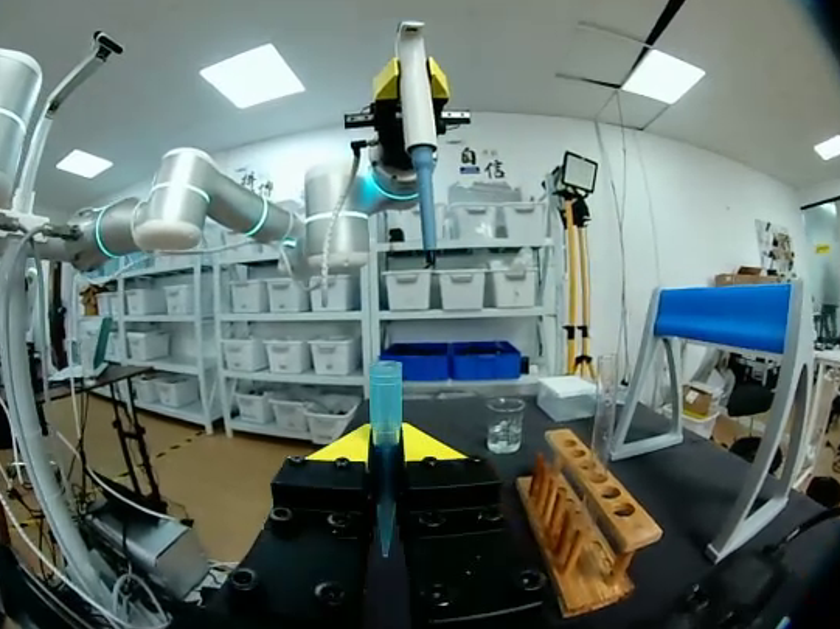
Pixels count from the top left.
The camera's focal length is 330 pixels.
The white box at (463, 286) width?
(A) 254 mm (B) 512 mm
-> A
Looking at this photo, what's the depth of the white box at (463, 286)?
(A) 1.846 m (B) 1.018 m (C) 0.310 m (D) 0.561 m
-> A
